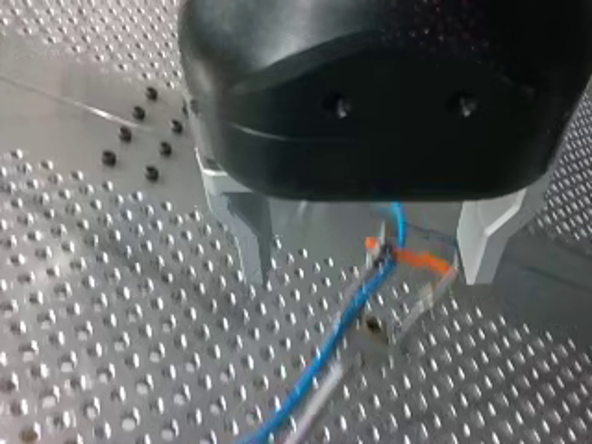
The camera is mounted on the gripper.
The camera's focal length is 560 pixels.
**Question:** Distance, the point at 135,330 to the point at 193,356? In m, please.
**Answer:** I'd say 0.035 meters.

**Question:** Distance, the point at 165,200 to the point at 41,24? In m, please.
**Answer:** I'd say 0.219 meters.

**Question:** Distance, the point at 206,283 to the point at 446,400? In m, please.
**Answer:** I'd say 0.169 meters.

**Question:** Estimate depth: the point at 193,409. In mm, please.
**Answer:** Depth: 297 millimeters.

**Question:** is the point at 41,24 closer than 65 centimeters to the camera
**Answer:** yes

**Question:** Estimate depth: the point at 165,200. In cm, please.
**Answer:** Estimated at 39.8 centimeters.

